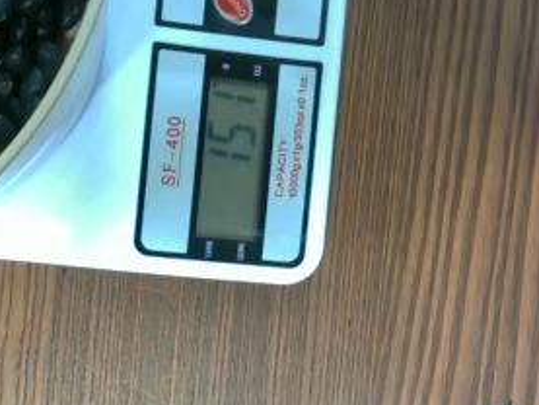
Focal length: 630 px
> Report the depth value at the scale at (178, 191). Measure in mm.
approx. 203 millimetres
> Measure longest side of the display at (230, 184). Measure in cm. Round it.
approx. 5 centimetres
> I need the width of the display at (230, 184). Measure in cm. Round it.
approx. 2 centimetres
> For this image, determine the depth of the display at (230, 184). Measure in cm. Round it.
approx. 20 centimetres
